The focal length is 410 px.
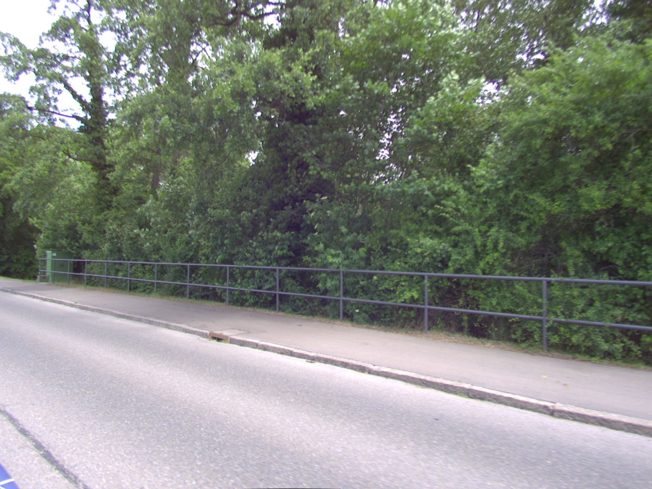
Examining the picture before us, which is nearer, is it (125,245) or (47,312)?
(47,312)

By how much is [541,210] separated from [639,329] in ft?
7.01

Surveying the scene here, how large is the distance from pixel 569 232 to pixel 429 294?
8.17 ft

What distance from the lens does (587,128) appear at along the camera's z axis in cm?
637

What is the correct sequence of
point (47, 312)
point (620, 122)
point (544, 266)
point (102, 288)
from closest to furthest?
point (620, 122) → point (544, 266) → point (47, 312) → point (102, 288)

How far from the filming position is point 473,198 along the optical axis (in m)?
7.84

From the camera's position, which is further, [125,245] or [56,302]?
[125,245]

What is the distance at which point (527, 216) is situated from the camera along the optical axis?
731cm

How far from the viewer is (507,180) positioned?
279 inches

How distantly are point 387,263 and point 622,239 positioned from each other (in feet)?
12.8

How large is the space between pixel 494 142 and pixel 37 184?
16.2 m

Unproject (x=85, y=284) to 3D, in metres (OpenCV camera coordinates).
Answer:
(-11.36, 1.82, 18.36)

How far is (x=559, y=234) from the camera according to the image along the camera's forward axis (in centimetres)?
731

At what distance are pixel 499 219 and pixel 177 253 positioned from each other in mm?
10303

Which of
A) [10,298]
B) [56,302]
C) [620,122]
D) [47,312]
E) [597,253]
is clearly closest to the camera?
[620,122]

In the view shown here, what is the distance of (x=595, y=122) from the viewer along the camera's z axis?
6336mm

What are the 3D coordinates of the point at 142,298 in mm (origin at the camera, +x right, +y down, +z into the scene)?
(-6188, 1783, 13264)

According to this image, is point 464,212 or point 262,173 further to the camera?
point 262,173

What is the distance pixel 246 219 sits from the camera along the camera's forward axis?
11.3m

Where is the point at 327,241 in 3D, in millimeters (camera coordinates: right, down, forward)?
(15, -77, 9522)

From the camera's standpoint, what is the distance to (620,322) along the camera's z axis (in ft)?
19.9

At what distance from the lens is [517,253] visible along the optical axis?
765 centimetres

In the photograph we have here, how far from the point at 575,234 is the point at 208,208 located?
9455mm
